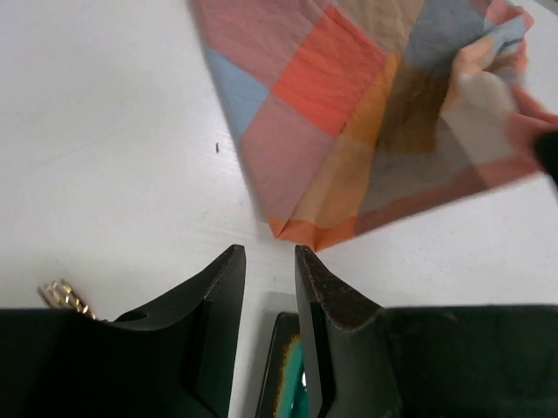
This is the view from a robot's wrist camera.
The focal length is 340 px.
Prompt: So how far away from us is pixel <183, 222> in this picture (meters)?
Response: The depth is 0.301m.

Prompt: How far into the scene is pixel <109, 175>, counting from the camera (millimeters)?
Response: Looks like 279mm.

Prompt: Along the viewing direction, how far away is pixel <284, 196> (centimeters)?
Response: Its depth is about 32.4cm.

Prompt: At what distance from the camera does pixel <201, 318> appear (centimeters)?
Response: About 7.3cm.

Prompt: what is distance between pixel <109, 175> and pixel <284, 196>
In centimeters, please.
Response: Around 15.2cm, point to point.

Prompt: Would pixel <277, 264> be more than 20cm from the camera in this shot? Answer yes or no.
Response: yes

